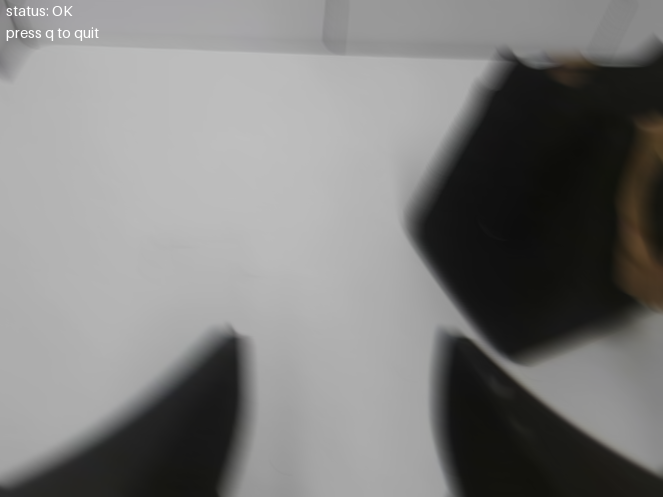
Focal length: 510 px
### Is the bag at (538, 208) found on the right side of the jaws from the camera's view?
Yes

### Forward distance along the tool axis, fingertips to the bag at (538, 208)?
Around 19.1 cm

